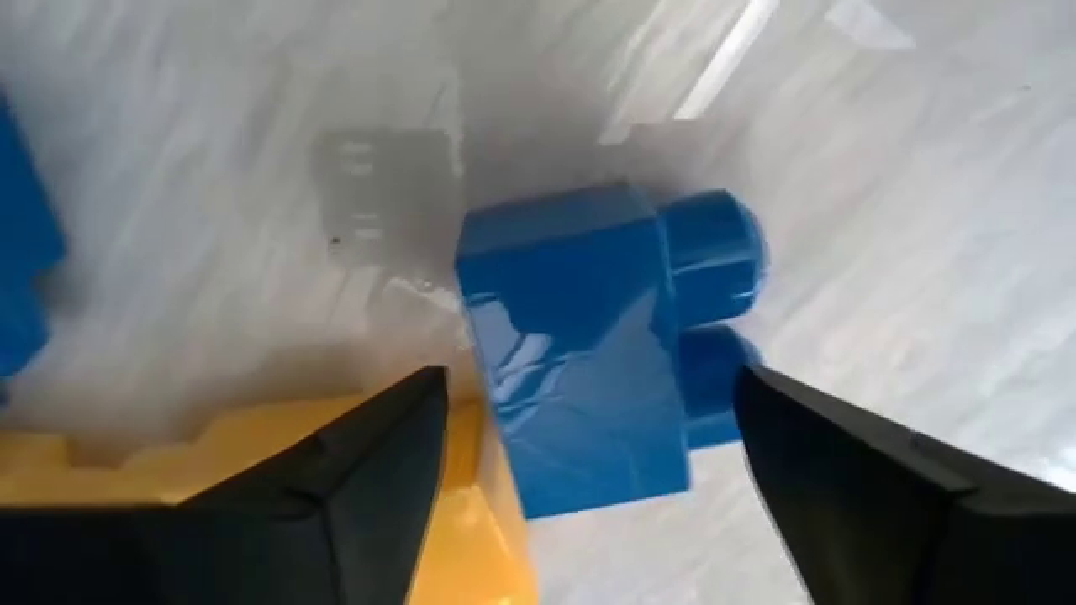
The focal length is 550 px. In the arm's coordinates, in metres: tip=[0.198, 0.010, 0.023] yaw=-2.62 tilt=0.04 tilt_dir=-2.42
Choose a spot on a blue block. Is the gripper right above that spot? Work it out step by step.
Blue block: at (579, 370)
Where the gripper would land: (588, 396)
Offset right in the image ≈ -0.002 m
Offset up in the image ≈ 0.008 m
Image right, in the arm's axes = (cos(yaw), sin(yaw)) = (cos(-2.62), sin(-2.62)) = (-0.867, -0.498)
Image up, in the arm's axes = (-sin(yaw), cos(yaw)) = (0.498, -0.867)
Move = offset right × image right + offset up × image up = -0.002 × (-0.867, -0.498) + 0.008 × (0.498, -0.867) = (0.006, -0.006) m
New position = tip + move = (0.198, 0.010) + (0.006, -0.006) = (0.204, 0.004) m
Distance to move = √(0.006² + (-0.006)²) = 0.008 m
Lined up (within 0.02 m)? 0.008 < 0.02, so yes
